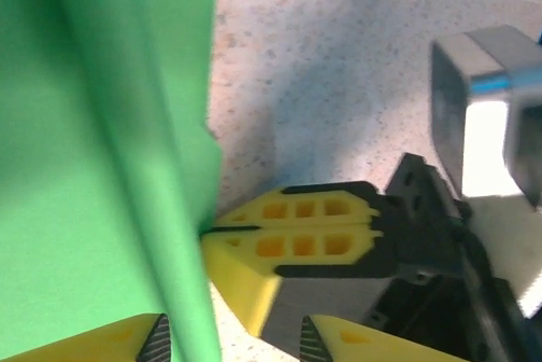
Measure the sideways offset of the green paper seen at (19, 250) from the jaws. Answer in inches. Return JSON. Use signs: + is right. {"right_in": -2.3}
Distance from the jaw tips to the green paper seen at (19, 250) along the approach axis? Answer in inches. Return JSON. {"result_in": 0.9}
